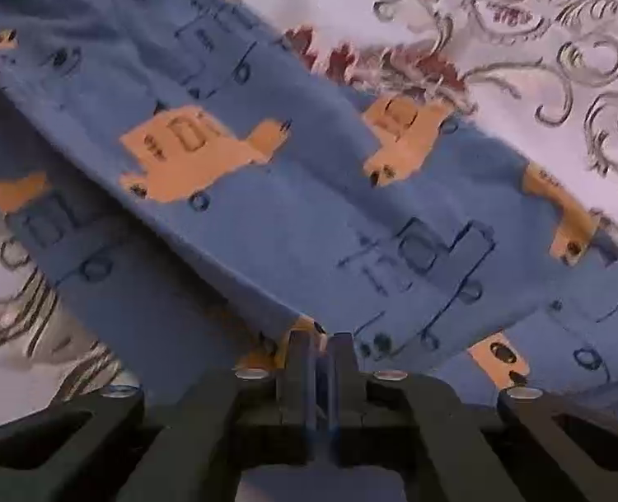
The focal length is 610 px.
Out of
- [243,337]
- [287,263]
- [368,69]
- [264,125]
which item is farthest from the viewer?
[368,69]

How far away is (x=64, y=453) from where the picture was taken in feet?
0.224

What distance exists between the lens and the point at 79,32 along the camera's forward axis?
27.3 cm

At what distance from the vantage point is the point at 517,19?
0.399 meters

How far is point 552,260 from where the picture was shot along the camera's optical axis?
253 mm

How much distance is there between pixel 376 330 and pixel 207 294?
60mm

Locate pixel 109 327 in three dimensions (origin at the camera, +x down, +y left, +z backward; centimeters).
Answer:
(2.6, 6.6, -19.5)

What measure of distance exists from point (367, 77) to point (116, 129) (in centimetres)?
16.8

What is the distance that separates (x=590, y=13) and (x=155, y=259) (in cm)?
42.1

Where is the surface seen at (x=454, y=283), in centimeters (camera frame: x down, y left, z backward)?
(1.3, -5.8, -24.3)

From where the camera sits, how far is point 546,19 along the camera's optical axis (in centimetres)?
41.2

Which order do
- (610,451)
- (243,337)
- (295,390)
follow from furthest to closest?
(243,337) → (295,390) → (610,451)

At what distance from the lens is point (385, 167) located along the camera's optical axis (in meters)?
0.264

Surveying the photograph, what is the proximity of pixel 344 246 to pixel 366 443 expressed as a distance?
151 mm

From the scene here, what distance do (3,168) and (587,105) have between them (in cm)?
34.4

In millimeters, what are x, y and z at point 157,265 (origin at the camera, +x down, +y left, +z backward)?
(5, 53, -210)

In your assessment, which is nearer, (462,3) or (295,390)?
(295,390)

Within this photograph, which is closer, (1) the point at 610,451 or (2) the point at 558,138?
(1) the point at 610,451

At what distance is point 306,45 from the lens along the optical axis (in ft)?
1.108

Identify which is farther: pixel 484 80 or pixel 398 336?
pixel 484 80

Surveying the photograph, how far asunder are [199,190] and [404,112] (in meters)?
0.123

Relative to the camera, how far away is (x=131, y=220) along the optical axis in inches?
8.57

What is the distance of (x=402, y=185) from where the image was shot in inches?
10.24
